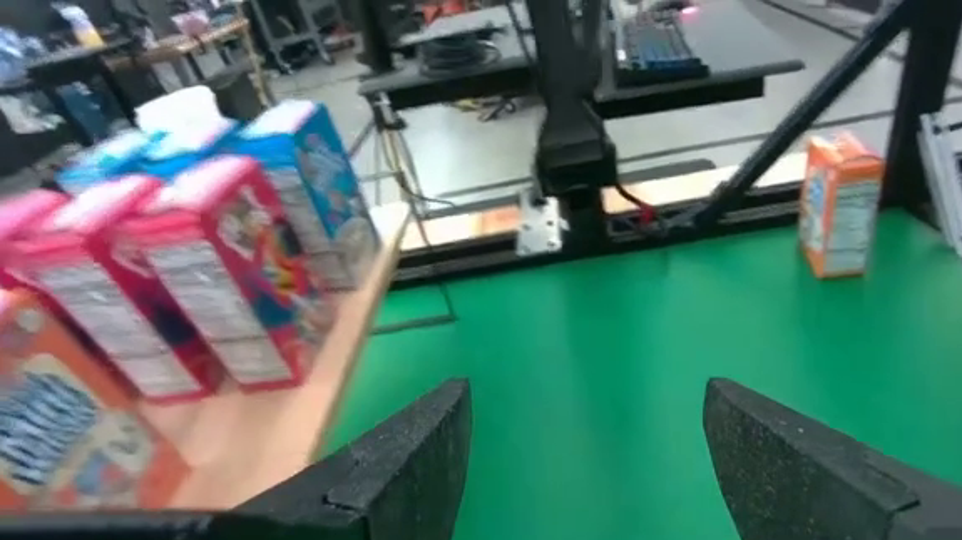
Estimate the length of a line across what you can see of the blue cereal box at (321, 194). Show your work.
True size: about 12.6 cm
Edges: (269, 111), (366, 265)
Apparent size = sqrt((366 - 269)^2 + (265 - 111)^2) = 182 px
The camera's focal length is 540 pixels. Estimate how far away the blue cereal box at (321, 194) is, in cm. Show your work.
Distance = focal length * true size / apparent size = 540 * 12.6 / 182 = 37.4 cm
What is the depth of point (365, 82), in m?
1.01
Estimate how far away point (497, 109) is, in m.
3.67
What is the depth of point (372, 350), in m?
0.59
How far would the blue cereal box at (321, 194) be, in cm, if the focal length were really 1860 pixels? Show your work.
Distance = focal length * true size / apparent size = 1860 * 12.6 / 182 = 128.8 cm
